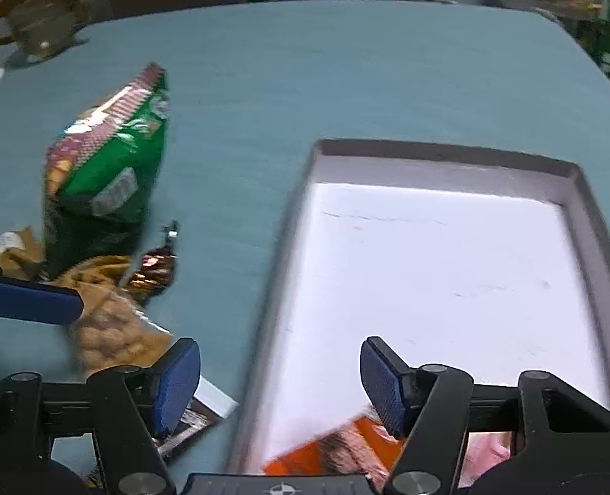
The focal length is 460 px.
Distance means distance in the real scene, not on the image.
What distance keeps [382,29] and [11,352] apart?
512 millimetres

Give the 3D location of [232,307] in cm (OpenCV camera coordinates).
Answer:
(-4.2, 3.5, 26.6)

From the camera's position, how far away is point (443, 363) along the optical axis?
23.1 centimetres

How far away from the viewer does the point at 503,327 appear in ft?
0.789

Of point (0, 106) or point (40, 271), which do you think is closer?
point (40, 271)

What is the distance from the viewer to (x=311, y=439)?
0.209m

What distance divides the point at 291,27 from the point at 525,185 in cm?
37.2

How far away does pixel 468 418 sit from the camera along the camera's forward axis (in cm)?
7.8

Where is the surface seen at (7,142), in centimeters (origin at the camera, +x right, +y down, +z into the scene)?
(-31.9, -11.1, 41.5)

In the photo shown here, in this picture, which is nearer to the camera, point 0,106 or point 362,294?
point 362,294

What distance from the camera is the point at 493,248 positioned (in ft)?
0.914

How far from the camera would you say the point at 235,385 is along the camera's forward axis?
233mm

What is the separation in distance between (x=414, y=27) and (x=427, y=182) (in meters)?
0.310

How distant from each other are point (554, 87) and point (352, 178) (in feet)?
0.908

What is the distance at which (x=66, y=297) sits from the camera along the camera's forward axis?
0.631 ft

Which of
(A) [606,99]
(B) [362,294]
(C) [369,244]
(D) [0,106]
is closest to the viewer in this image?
(B) [362,294]

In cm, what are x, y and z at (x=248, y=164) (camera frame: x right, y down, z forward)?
(-4.3, -6.5, 35.3)

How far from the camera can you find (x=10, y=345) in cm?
25.1

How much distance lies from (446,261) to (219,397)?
0.508 ft

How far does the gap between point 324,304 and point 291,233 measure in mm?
44

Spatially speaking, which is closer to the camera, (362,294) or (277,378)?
(277,378)

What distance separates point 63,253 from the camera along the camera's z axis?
27.2cm

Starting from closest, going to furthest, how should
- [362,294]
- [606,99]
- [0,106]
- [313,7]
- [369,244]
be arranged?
[362,294] → [369,244] → [606,99] → [0,106] → [313,7]
